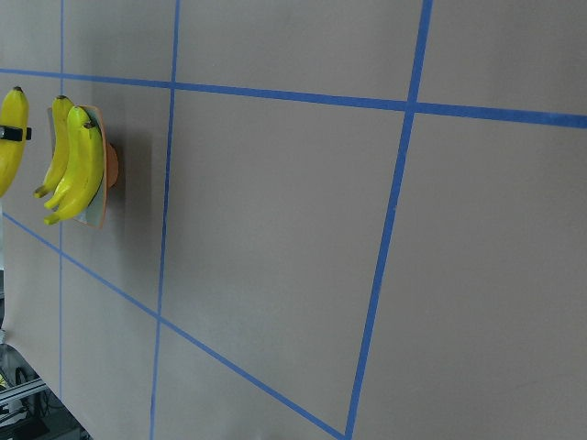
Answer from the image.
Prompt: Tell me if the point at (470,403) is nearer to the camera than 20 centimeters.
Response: no

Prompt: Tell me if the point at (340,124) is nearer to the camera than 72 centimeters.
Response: yes

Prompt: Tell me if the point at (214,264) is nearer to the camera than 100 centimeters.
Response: yes

